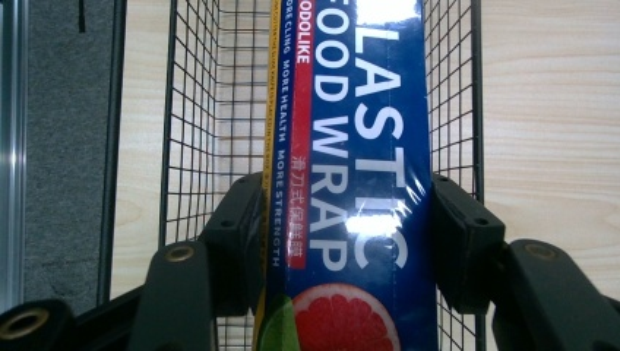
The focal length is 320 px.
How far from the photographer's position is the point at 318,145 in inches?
3.15

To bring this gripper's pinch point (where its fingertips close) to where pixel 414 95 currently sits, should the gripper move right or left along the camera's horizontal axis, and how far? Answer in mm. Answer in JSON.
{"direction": "right", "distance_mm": 18}

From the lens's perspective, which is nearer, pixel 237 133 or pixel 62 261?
pixel 237 133

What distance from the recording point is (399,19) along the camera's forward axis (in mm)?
89

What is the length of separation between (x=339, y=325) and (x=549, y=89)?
25.0 centimetres

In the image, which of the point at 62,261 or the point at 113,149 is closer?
the point at 113,149

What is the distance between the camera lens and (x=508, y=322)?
0.065 meters

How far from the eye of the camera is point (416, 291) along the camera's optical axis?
7.6 cm

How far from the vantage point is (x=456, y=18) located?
9.16 inches

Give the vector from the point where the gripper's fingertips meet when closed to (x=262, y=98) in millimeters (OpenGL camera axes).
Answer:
(-44, 62, -113)

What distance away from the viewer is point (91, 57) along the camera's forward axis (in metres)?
0.893

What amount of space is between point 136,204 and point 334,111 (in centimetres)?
19.5

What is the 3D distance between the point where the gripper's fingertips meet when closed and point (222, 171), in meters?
0.131

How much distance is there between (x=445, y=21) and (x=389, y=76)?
18.9 cm

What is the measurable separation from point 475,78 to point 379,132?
9.6 cm

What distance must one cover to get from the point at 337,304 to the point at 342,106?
49 millimetres

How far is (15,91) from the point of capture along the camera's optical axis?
2.906 feet

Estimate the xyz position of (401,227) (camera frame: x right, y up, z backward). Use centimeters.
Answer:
(2.3, -1.3, -7.9)

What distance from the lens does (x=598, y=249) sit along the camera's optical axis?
0.738 feet

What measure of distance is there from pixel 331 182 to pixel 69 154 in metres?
1.050

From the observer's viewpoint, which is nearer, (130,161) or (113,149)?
(113,149)

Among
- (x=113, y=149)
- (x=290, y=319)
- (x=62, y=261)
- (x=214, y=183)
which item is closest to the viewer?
(x=290, y=319)

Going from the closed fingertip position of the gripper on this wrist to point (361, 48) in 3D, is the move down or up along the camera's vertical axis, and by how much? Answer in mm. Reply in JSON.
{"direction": "up", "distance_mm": 42}

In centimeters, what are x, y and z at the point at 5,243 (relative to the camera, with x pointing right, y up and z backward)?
(-82.6, -18.3, -85.5)

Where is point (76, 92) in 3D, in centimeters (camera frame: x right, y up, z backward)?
(-65.9, 23.4, -88.8)

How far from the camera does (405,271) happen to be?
0.077 meters

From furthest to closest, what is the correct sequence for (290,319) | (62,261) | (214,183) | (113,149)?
(62,261), (214,183), (113,149), (290,319)
